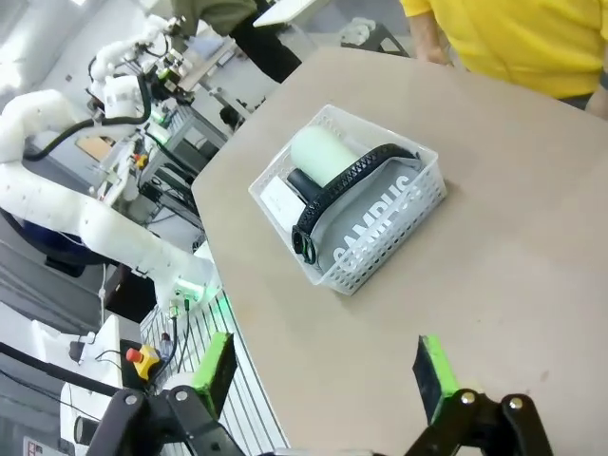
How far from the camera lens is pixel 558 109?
32.8 cm

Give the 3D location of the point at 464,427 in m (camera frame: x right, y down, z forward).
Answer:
(0.045, 0.052, 0.077)

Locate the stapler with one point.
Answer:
(306, 182)

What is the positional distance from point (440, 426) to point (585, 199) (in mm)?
335

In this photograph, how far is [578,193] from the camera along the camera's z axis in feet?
0.914

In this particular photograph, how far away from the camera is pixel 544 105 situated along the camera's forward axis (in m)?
0.345

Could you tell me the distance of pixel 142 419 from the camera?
0.088 meters

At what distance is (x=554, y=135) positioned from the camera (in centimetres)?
32.4

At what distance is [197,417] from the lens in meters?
0.086

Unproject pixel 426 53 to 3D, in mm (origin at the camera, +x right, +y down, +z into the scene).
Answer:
(252, -367, 588)

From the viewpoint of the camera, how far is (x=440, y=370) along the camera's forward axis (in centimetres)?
10.3

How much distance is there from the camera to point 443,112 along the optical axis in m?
0.489
